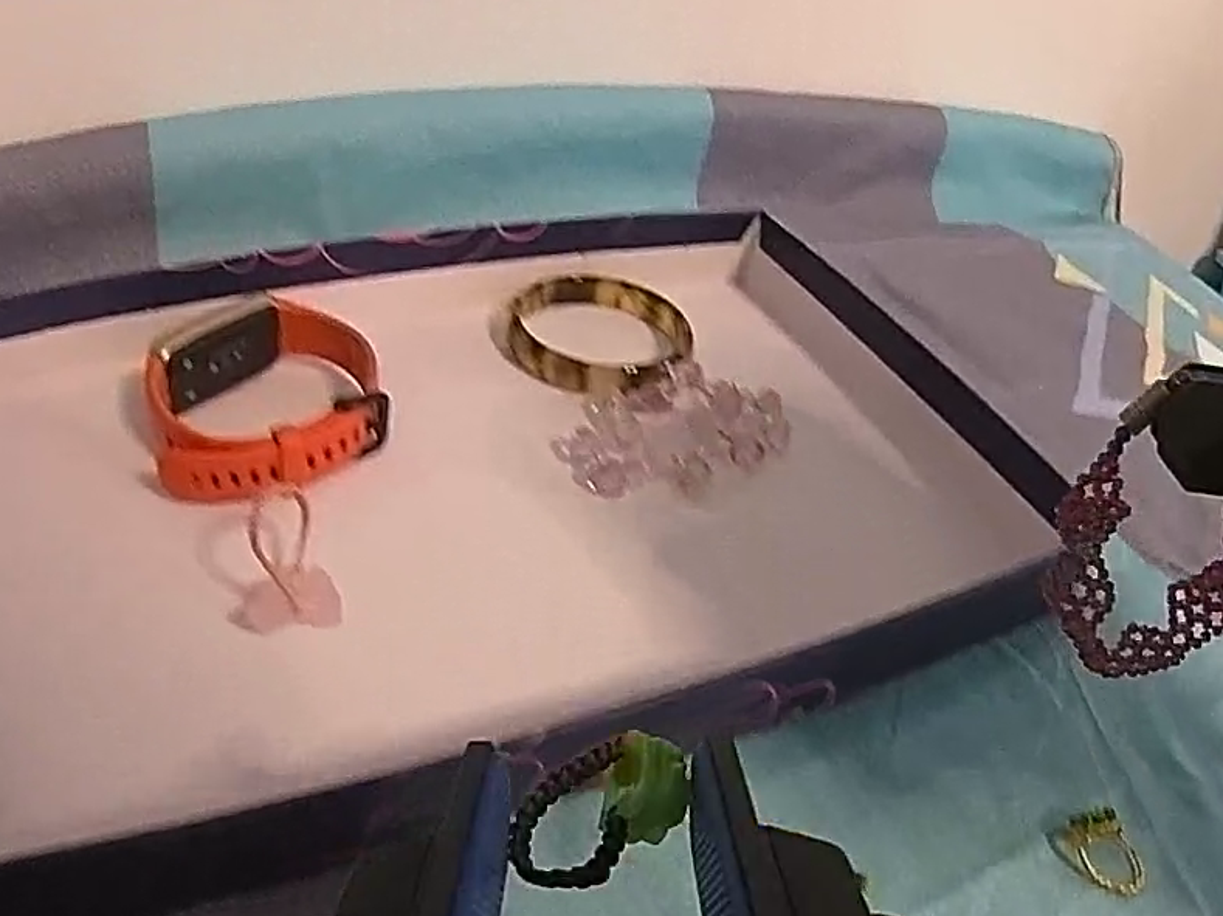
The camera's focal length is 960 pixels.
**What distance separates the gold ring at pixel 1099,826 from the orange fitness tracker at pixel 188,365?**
Approx. 26.5cm.

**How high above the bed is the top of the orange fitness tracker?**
Approx. 2.0cm.

